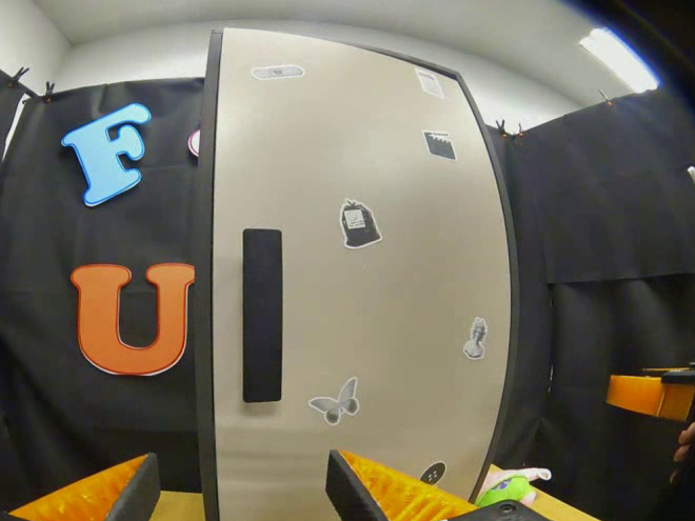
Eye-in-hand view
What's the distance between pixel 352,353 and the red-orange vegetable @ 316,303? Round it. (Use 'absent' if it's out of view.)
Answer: absent
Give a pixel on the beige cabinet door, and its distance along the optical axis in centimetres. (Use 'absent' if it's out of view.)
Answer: 364,297, 32 centimeters
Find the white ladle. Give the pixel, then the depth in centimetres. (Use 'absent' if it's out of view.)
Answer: absent
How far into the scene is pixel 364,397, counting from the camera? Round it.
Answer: Estimated at 30 centimeters.
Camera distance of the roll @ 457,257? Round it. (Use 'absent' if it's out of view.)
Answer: absent
